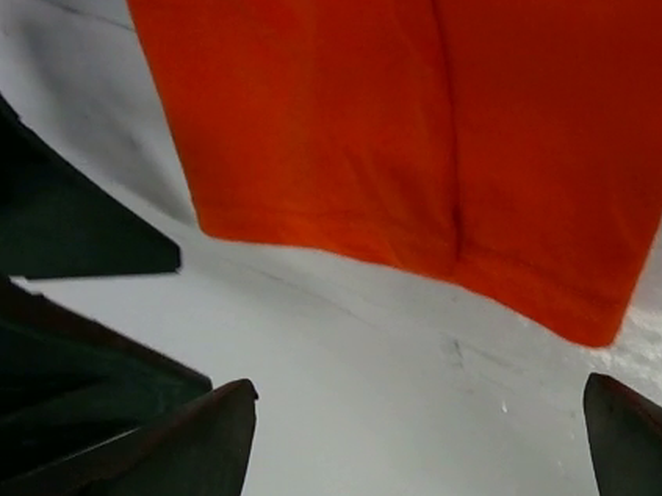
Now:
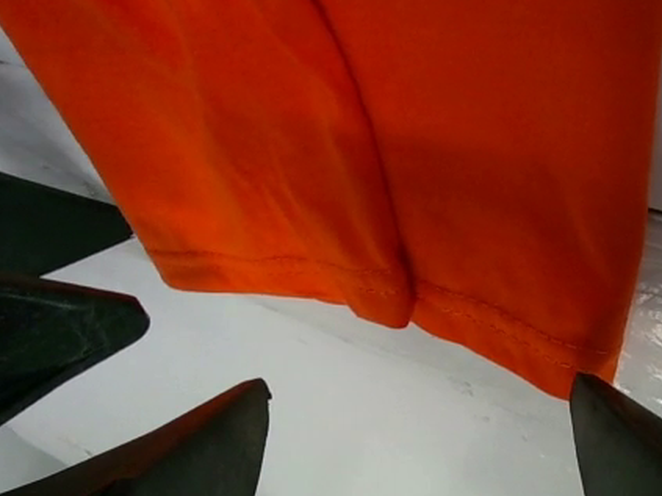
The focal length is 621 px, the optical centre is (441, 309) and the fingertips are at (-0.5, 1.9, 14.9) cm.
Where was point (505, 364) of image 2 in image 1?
[530, 314]
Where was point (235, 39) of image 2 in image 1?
[358, 17]
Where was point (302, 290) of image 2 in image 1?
[351, 245]
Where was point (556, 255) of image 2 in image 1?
[591, 226]
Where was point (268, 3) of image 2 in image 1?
out of view
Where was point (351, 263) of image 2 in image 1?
[409, 220]
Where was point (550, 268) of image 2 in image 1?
[584, 236]
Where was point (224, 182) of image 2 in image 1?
[305, 142]
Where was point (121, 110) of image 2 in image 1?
[212, 66]
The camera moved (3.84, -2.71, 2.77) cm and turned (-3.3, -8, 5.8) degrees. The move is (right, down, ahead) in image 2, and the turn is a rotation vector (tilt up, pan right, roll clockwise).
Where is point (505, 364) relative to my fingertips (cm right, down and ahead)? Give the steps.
Same point in image 1: (530, 314)
Lens distortion: small
Without the rotation = (530, 314) rotated by (3.3, 8, -5.8) degrees = (619, 264)
Shift in x = 619 - 505 = 114 px
Pixels from centre = 619 - 441 = 178 px
Depth = (focal length * move right - pixels from centre * move ahead) / shift = (621 * 3.84 - 178 * 2.77) / 114 = (2384.64 - 493.06) / 114 = 1891.58 / 114 = 16.6 cm
Right of the camera = (x - centre x) * depth / focal length = (505 - 441) * 16.6 / 621 = 1.7 cm
Down from the camera = (y - centre y) * depth / focal length = (364 - 309) * 16.6 / 621 = 1.5 cm
From the fingertips = (right, down, depth) - fingertips = (1.7, 1.5, 16.6) - (-0.5, 1.9, 14.9) = (2.2, -0.4, 1.7) cm
Between the fingers? maybe
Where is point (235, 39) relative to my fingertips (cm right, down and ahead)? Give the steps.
Same point in image 1: (358, 17)
Lens distortion: small
Without the rotation = (358, 17) rotated by (3.3, 8, -5.8) degrees = (413, -18)
Shift in x = 413 - 235 = 178 px
Pixels from centre = 413 - 441 = -28 px
Depth = (focal length * move right - pixels from centre * move ahead) / shift = (621 * 3.84 - (-28) * 2.77) / 178 = (2384.64 - (-77.56)) / 178 = 2462.2 / 178 = 13.8 cm
Right of the camera = (x - centre x) * depth / focal length = (235 - 441) * 13.8 / 621 = -4.6 cm
Down from the camera = (y - centre y) * depth / focal length = (39 - 309) * 13.8 / 621 = -6.0 cm
From the fingertips = (right, down, depth) - fingertips = (-4.6, -6.0, 13.8) - (-0.5, 1.9, 14.9) = (-4.1, -7.9, -1.1) cm
Between the fingers? no
